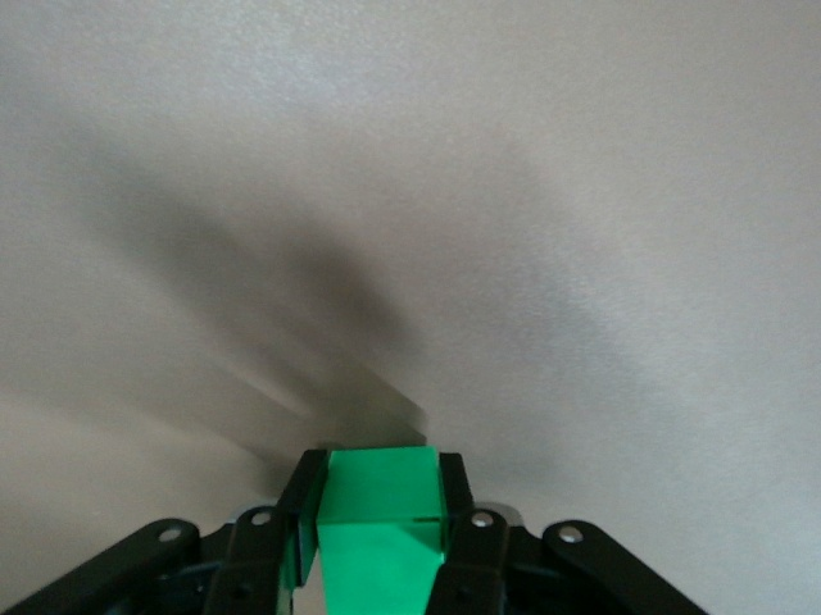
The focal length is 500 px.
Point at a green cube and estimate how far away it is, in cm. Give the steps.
Pixel: (380, 522)
Edges: (318, 531), (441, 531)
Span in pixels = 441 − 318 = 123 px
Actual span ≈ 3.0 cm
Depth = focal length × actual span / span in pixels = 500 × 3.0 / 123 = 12.2 cm
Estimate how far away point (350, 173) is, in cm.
12.3
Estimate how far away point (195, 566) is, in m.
0.107
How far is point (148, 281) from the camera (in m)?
0.127
